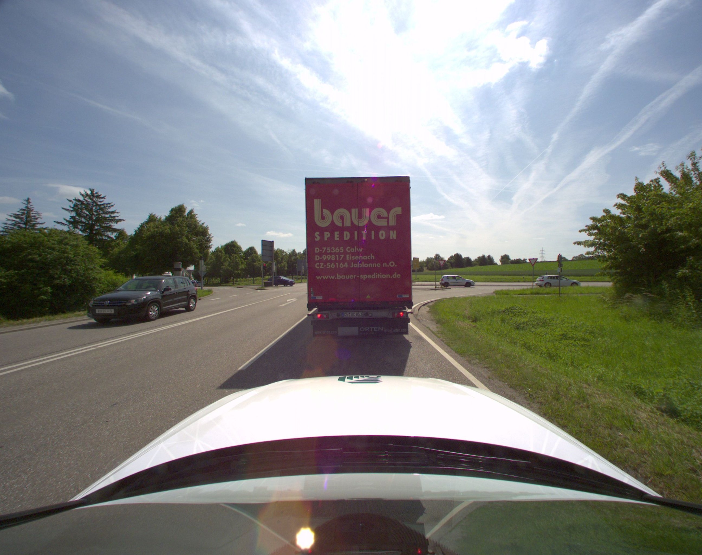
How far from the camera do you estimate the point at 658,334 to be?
6599 mm

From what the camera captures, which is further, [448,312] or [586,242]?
[586,242]

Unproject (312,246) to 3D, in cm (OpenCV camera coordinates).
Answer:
(-106, -72, 642)

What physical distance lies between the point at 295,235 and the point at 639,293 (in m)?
11.0

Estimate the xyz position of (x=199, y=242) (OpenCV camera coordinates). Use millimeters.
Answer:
(-18502, -3920, 30993)

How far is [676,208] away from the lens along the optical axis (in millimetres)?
6704

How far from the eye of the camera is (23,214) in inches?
1780

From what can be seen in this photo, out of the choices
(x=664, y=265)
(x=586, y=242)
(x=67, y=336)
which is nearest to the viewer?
(x=67, y=336)

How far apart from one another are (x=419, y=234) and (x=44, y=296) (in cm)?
1798

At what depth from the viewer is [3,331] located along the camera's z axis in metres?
7.51

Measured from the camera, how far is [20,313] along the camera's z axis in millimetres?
12658

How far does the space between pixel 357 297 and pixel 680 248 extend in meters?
11.0

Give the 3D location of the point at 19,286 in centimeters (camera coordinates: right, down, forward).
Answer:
(-1558, 47, 1216)

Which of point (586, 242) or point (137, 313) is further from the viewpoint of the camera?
point (586, 242)

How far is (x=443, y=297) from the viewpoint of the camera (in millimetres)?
19853

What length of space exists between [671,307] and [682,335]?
201cm

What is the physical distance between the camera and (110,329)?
313 inches

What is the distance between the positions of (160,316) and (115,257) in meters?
38.0

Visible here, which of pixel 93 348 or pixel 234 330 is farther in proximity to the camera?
pixel 234 330

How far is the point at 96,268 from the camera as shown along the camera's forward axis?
15018 millimetres

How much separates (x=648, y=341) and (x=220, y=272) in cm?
7962

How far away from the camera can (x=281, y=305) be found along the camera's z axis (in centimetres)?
1417

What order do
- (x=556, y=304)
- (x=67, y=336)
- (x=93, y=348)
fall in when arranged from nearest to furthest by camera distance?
1. (x=93, y=348)
2. (x=67, y=336)
3. (x=556, y=304)
